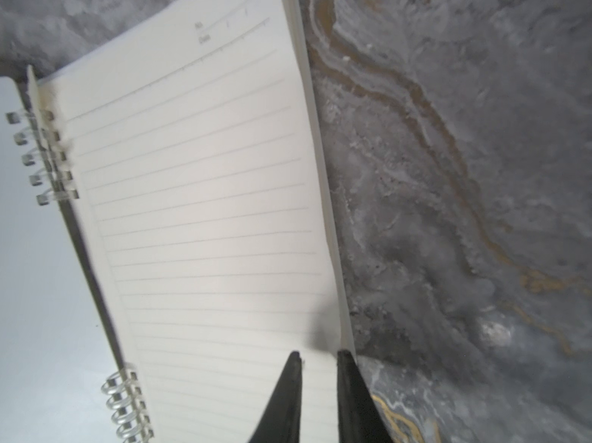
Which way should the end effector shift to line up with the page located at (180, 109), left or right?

left

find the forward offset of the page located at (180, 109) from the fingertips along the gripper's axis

1.8 in

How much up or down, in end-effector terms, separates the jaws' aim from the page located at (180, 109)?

up 3.2 in

